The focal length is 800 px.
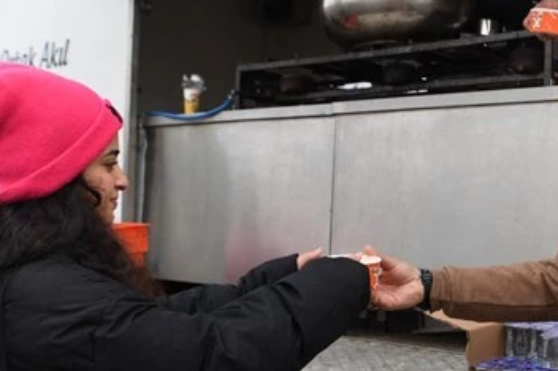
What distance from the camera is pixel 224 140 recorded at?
4.28 m

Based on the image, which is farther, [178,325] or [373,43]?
[373,43]

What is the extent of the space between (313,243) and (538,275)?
1.77 metres

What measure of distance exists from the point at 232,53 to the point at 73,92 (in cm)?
519

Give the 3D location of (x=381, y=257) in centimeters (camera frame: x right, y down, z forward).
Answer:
(28, 19, 216)

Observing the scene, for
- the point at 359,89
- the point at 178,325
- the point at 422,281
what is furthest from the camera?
the point at 359,89

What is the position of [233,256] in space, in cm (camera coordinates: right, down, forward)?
(-22, 36, 418)

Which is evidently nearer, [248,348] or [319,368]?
[248,348]

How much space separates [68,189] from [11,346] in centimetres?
33

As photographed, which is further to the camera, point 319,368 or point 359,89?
point 359,89

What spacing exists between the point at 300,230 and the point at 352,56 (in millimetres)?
850

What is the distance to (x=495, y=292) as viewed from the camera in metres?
2.12

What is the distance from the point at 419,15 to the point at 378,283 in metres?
1.75

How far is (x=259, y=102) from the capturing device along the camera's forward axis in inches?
174

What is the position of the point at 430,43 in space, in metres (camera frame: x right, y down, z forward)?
(0.66, -0.62, 3.51)

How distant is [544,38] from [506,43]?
0.86 ft

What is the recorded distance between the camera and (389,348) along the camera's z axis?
3.69m

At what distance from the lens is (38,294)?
1.53 meters

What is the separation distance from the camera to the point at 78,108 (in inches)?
66.1

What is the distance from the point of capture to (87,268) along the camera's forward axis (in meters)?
1.61

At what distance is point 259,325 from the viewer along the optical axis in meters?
1.51

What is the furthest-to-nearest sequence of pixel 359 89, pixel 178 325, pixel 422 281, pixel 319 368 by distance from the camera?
pixel 359 89, pixel 319 368, pixel 422 281, pixel 178 325

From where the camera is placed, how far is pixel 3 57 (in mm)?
5298
